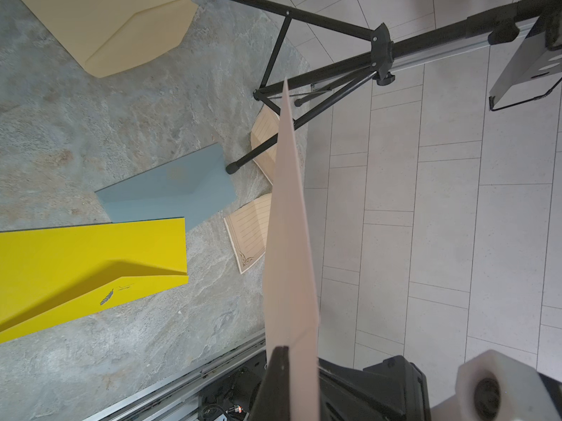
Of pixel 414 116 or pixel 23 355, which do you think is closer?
pixel 23 355

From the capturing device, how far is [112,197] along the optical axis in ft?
1.093

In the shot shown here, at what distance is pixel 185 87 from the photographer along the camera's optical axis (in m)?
0.411

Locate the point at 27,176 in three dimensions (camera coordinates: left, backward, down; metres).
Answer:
(0.273, -0.271, -0.034)

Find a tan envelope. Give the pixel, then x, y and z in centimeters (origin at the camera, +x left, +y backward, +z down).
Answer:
(108, 32), at (21.9, -32.5, -21.4)

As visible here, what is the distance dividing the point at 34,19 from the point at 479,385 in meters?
0.496

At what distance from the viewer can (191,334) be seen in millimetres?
434

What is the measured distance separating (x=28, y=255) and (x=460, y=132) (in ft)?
2.596

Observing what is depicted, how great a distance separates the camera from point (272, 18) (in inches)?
22.32

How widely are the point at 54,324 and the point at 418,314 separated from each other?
70.1 centimetres

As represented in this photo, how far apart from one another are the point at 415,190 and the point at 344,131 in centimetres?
27.0

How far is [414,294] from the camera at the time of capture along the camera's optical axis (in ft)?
1.941

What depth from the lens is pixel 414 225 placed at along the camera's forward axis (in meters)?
0.601

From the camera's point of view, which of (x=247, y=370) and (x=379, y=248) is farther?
(x=379, y=248)

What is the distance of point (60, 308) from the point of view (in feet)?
0.942

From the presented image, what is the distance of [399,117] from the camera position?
635 mm

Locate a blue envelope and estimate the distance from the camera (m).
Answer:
(175, 186), 0.401 m

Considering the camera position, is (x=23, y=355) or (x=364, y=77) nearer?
(x=23, y=355)

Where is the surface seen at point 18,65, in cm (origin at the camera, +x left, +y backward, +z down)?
(27.0, -26.6, -14.0)
